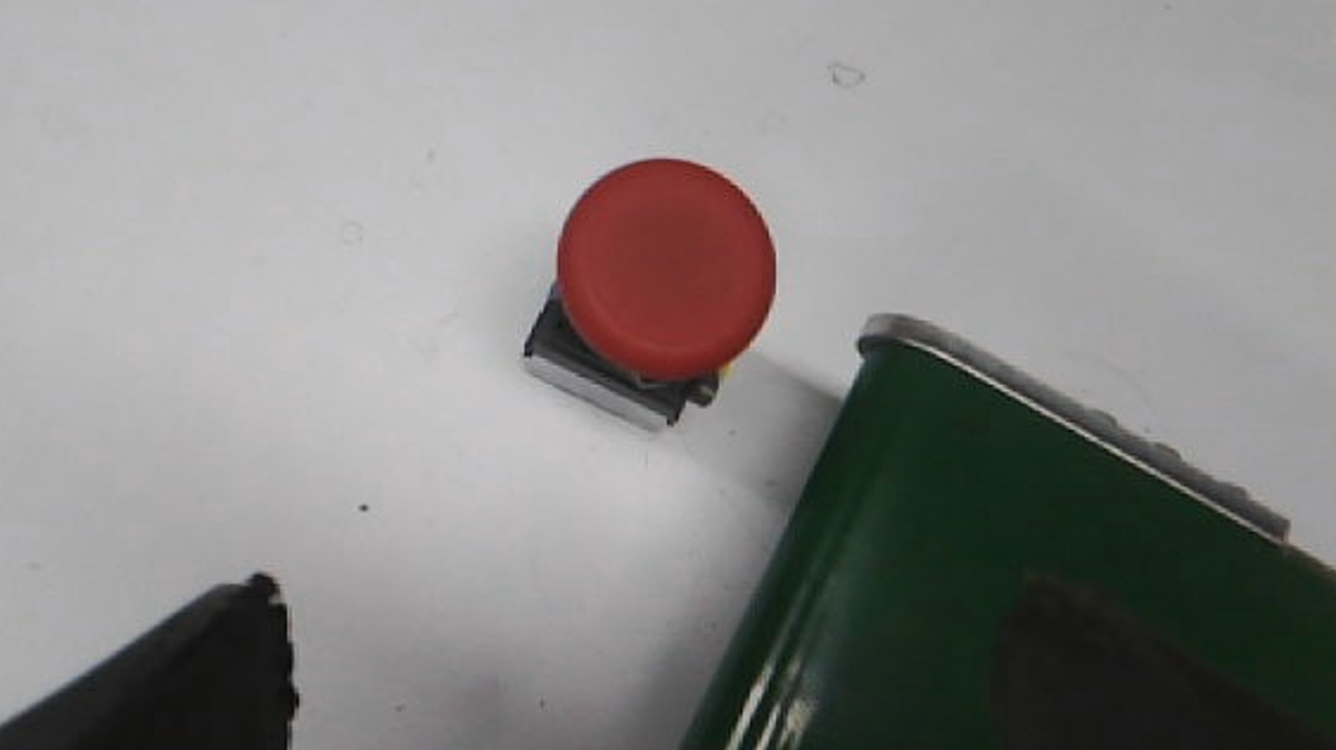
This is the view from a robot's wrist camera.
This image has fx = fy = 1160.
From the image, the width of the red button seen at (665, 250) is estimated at 3.7 cm.
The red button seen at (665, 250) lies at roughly 19.8 cm from the camera.
